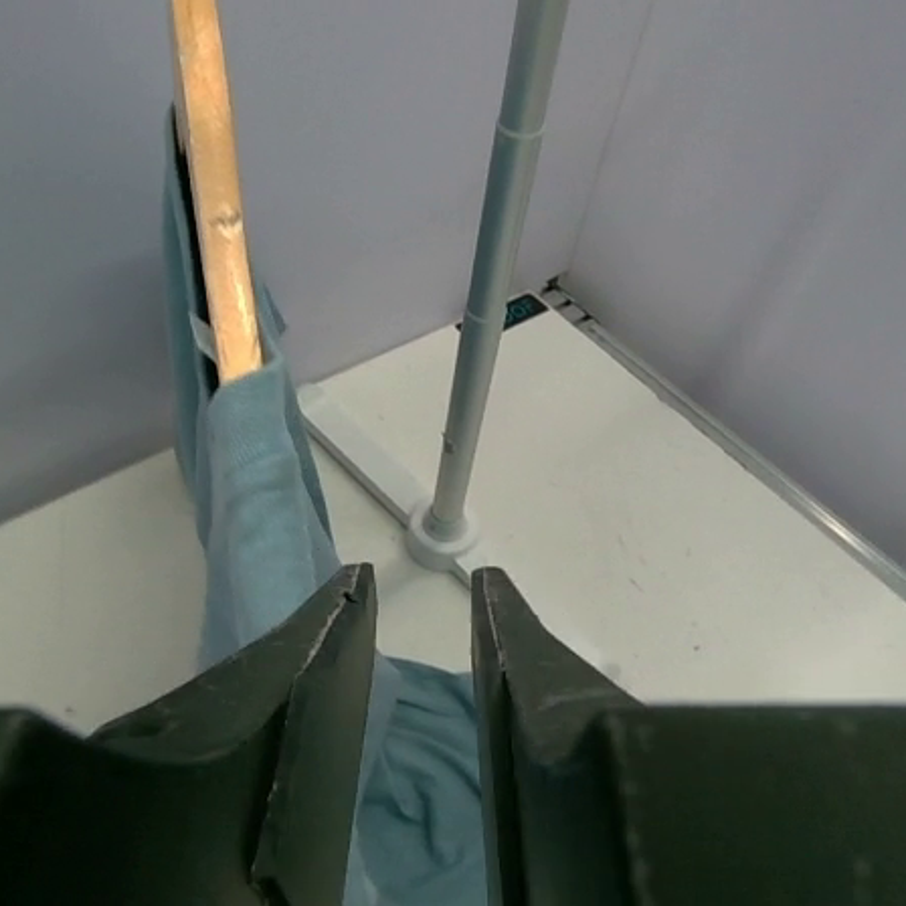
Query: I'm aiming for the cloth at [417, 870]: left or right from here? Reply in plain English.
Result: Compared with the jaws, the cloth at [417, 870] is off to the left.
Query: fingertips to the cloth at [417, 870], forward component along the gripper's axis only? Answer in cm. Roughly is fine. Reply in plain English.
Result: Measured along the approach axis, the fingertips are short of the cloth at [417, 870] by 5 cm.
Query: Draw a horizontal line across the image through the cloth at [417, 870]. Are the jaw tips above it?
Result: Yes.
